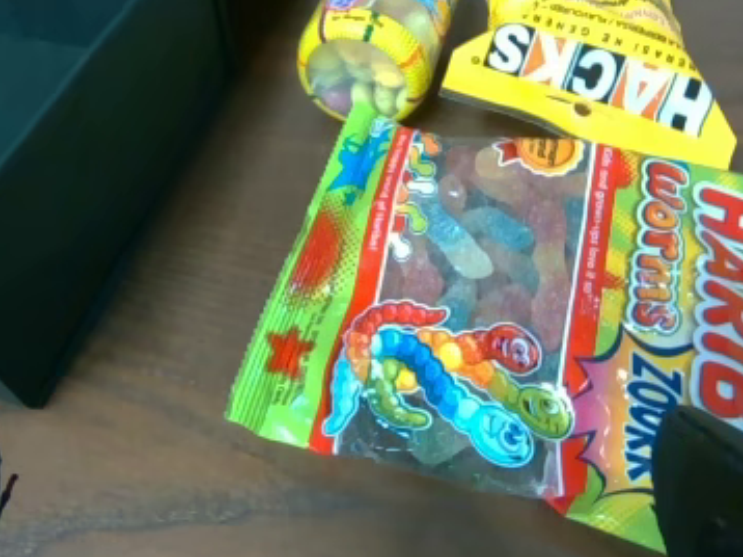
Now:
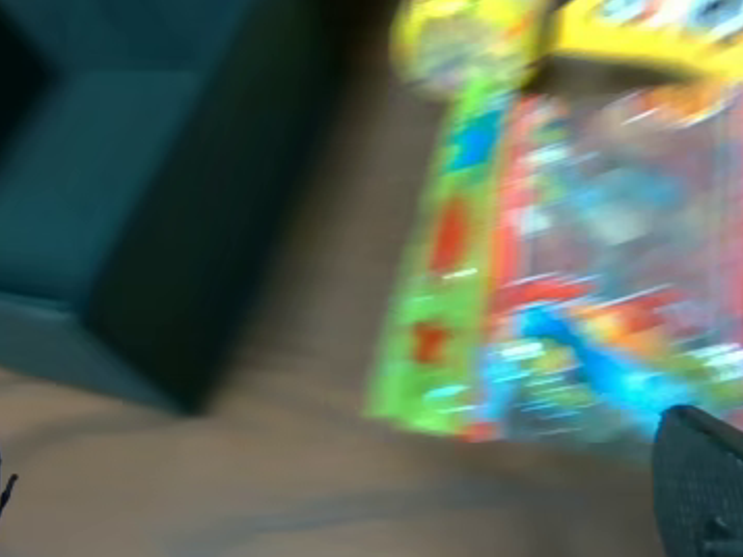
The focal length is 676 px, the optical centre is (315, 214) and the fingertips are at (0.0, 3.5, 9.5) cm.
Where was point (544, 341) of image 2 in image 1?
[393, 363]
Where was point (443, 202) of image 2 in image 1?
[317, 217]
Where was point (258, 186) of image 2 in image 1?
[137, 176]
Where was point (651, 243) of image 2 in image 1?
[499, 281]
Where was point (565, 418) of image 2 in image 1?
[402, 438]
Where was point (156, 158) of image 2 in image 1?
[32, 134]
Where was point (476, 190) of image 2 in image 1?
[350, 210]
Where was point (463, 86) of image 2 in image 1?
[351, 108]
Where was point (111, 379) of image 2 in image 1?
out of view
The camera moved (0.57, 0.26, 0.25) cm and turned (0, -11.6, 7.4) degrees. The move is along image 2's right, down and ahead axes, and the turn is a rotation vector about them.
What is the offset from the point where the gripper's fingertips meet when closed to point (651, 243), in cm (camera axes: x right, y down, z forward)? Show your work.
Same point in image 1: (499, 281)
Lens distortion: small, but the point shifts too little to triangulate reliably
Depth: about 20.4 cm
Right of the camera = (x - centre x) * depth / focal length = (651 - 315) * 20.4 / 676 = 10.1 cm
Down from the camera = (y - centre y) * depth / focal length = (243 - 214) * 20.4 / 676 = 0.9 cm
From the fingertips = (right, down, depth) - fingertips = (10.1, 0.9, 20.4) - (0.0, 3.5, 9.5) = (10.1, -2.6, 10.9) cm
Between the fingers? no
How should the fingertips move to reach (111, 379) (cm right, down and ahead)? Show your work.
Same point in image 1: out of view, so can't triangulate
Depth: about 22.3 cm
Right of the camera = (x - centre x) * depth / focal length = (111 - 315) * 22.3 / 676 = -6.7 cm
Down from the camera = (y - centre y) * depth / focal length = (379 - 214) * 22.3 / 676 = 5.4 cm
From the fingertips = (right, down, depth) - fingertips = (-6.7, 5.4, 22.3) - (0.0, 3.5, 9.5) = (-6.7, 1.9, 12.8) cm
Between the fingers? no
